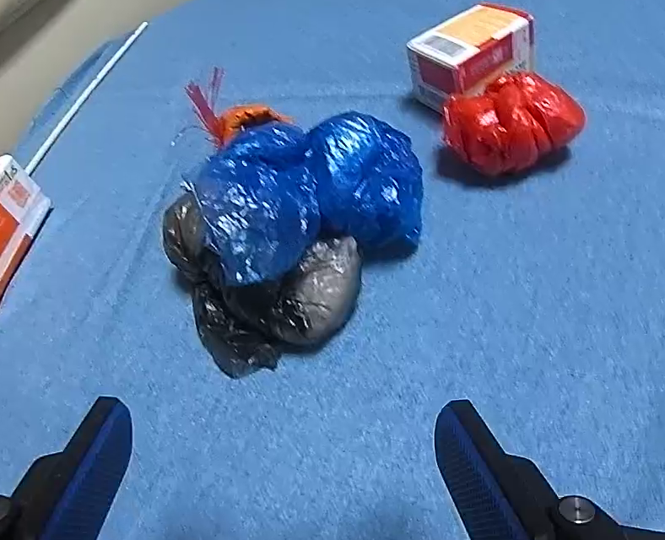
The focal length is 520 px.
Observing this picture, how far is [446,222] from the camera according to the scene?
0.918 ft

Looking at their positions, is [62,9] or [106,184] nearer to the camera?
[106,184]

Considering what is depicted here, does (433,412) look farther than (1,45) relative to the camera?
No

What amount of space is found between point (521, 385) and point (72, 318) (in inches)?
11.08

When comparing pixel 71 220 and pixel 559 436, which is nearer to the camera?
pixel 559 436

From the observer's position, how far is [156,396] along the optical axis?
264 mm

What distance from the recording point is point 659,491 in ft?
0.54

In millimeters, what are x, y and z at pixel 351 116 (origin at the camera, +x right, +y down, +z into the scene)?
(10, -75, 247)

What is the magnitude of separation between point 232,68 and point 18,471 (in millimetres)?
398

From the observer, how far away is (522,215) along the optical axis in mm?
266

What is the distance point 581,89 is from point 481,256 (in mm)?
160

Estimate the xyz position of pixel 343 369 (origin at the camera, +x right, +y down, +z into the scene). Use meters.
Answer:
(0.006, 0.047, 0.244)

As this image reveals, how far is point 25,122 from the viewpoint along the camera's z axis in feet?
1.87

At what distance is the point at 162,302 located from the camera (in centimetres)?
30.6

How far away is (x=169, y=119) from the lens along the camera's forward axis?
44.8 cm

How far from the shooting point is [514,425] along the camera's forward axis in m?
0.20

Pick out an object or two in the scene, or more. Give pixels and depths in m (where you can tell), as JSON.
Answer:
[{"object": "small orange-and-white box", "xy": [473, 55], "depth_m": 0.291}, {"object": "crumpled black bag", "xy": [271, 299], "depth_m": 0.242}, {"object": "red bag", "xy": [511, 122], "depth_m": 0.257}, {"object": "orange wrapper", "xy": [245, 114]}, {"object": "blue bag", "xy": [305, 194], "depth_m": 0.236}]

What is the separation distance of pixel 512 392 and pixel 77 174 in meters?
0.42
